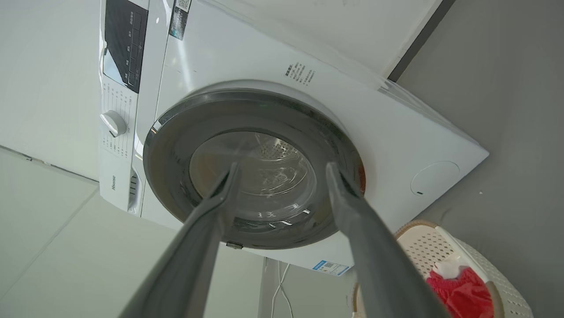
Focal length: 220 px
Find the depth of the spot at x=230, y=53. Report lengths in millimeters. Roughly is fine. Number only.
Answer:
371
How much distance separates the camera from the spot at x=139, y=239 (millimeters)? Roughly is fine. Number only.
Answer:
1260
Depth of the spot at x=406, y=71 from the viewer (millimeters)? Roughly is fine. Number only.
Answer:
924
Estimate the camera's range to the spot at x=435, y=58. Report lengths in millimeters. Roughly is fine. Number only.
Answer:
786
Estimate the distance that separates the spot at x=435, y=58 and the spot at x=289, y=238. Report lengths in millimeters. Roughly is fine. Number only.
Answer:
834
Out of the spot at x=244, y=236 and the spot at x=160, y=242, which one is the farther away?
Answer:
spot at x=160, y=242
